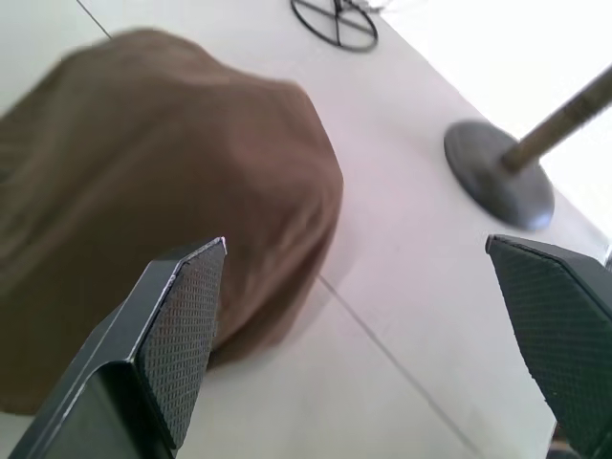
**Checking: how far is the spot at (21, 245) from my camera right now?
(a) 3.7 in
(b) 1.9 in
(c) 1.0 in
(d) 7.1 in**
d

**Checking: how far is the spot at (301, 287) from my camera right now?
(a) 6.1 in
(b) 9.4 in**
b

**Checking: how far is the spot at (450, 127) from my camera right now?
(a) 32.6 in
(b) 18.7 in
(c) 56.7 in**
b

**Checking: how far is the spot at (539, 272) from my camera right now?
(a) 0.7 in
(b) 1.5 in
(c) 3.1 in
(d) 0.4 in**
c

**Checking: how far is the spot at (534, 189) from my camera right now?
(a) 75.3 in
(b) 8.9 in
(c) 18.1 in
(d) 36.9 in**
c

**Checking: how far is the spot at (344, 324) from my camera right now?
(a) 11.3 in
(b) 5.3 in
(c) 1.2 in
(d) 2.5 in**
a

